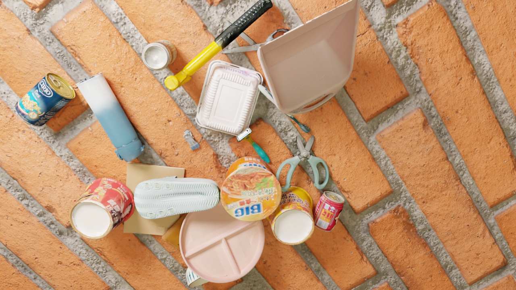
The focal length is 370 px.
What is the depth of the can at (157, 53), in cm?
82.3
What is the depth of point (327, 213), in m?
0.982
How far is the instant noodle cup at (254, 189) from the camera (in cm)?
94.8
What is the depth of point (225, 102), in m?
0.869
